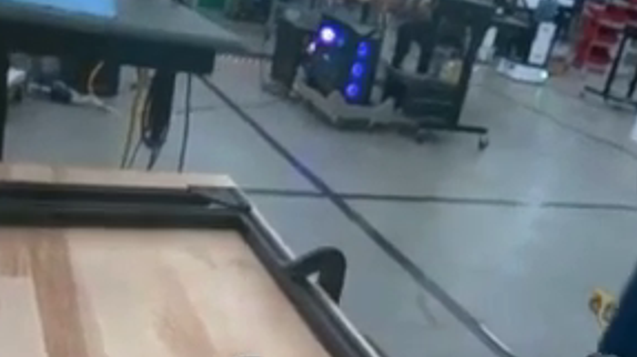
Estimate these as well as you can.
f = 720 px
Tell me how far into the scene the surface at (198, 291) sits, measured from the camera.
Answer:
The surface at (198, 291) sits about 2.2 ft away.
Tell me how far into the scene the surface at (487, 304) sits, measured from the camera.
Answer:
The surface at (487, 304) sits about 9.4 ft away.
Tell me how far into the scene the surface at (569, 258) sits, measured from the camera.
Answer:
The surface at (569, 258) sits about 11.6 ft away.
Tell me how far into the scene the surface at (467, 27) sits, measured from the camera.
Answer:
The surface at (467, 27) sits about 16.3 ft away.
